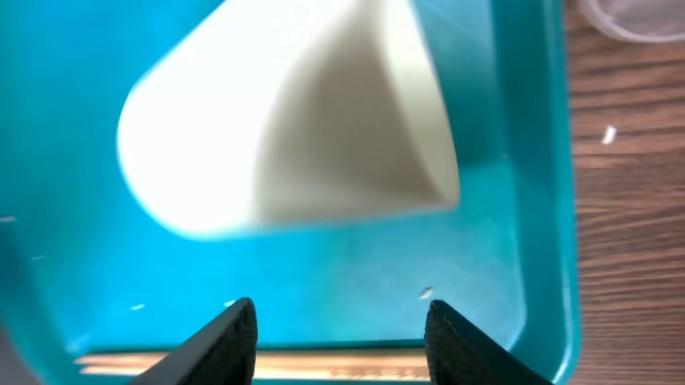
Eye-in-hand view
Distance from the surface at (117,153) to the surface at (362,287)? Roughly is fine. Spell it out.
fourteen centimetres
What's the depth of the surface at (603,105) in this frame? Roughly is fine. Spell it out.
twelve centimetres
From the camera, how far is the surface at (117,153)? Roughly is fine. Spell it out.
seventeen centimetres
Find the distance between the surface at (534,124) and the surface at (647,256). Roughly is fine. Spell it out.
seven centimetres
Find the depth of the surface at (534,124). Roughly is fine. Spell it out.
twelve centimetres
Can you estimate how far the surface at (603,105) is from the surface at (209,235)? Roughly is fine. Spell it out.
seventeen centimetres
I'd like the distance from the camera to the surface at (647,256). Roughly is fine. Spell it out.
thirteen centimetres
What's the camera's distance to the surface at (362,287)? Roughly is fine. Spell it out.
sixteen centimetres
